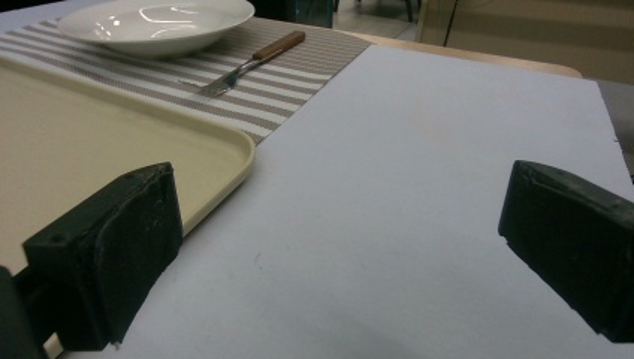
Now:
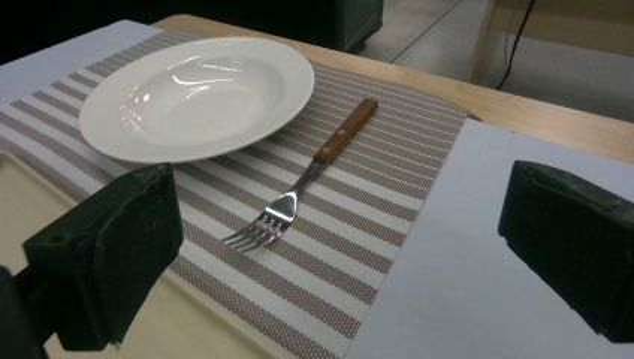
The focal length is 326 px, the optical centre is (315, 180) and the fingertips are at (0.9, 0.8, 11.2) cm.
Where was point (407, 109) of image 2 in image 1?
[327, 40]
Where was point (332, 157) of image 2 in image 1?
[267, 58]
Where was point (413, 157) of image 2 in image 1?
[328, 59]
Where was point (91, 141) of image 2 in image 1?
[67, 33]
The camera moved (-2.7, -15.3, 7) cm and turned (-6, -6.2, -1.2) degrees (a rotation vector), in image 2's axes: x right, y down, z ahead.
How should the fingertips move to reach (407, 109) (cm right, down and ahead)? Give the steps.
Same point in image 1: (327, 40)
Lens distortion: small
Without the rotation = (327, 40) rotated by (6, 6.2, 1.2) degrees = (368, -4)
Shift in y = -4 − 109 = -113 px
Pixels from centre = -4 − 180 = -184 px
Depth = (focal length × move down − pixels from centre × move ahead) ÷ shift = (326 × (-15.3) − (-184) × 7) ÷ (-113) = (-4987.8 − (-1288)) ÷ (-113) = -3699.8 ÷ (-113) = 32.7 cm
Right of the camera = (x − centre x) × depth ÷ focal length = (407 − 315) × 32.7 ÷ 326 = 9.2 cm
Down from the camera = (y − centre y) × depth ÷ focal length = (109 − 180) × 32.7 ÷ 326 = -7.1 cm
From the fingertips = (right, down, depth) − fingertips = (9.2, -7.1, 32.7) − (0.9, 0.8, 11.2) = (8.3, -7.9, 21.5) cm
Between the fingers? no
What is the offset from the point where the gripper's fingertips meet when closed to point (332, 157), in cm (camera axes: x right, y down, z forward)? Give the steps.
Same point in image 1: (267, 58)
Lens distortion: small
Without the rotation = (267, 58) rotated by (6, 6.2, 1.2) degrees = (304, 18)
Shift in y = 18 − 157 = -139 px
Pixels from centre = 18 − 180 = -162 px
Depth = (focal length × move down − pixels from centre × move ahead) ÷ shift = (326 × (-15.3) − (-162) × 7) ÷ (-139) = (-4987.8 − (-1134)) ÷ (-139) = -3853.8 ÷ (-139) = 27.7 cm
Right of the camera = (x − centre x) × depth ÷ focal length = (332 − 315) × 27.7 ÷ 326 = 1.4 cm
Down from the camera = (y − centre y) × depth ÷ focal length = (157 − 180) × 27.7 ÷ 326 = -2.0 cm
From the fingertips = (right, down, depth) − fingertips = (1.4, -2.0, 27.7) − (0.9, 0.8, 11.2) = (0.5, -2.8, 16.5) cm
Between the fingers? no
